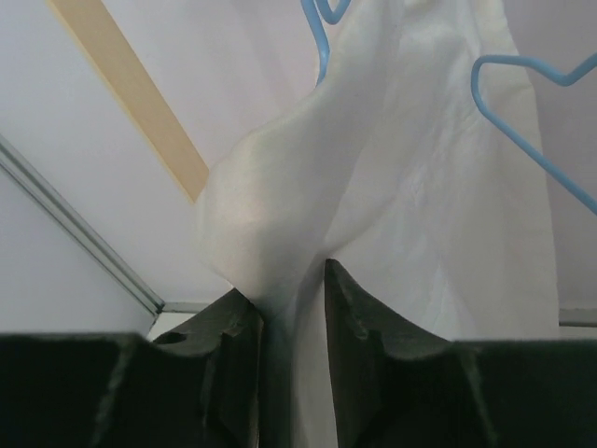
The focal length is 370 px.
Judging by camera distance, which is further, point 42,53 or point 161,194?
point 161,194

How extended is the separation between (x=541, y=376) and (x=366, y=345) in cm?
3.7

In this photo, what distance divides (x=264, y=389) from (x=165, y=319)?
2.481ft

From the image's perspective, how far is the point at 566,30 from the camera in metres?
0.284

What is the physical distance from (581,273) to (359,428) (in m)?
0.503

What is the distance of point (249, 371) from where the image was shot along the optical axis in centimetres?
8.4

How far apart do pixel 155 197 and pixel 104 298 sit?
310 mm

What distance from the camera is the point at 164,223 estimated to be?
625mm

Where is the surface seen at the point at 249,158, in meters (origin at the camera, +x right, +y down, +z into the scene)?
(-0.015, -0.019, 0.104)

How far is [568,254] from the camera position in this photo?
43.1 centimetres

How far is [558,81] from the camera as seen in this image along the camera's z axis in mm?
309

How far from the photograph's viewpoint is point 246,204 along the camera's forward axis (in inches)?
4.06

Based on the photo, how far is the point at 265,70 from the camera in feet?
1.250

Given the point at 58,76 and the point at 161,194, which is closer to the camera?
the point at 58,76

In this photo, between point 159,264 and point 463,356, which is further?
point 159,264

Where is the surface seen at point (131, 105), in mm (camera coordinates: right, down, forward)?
(-102, -70, 216)

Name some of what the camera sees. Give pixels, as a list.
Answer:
- blue hanger [324,51]

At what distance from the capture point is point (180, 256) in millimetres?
682
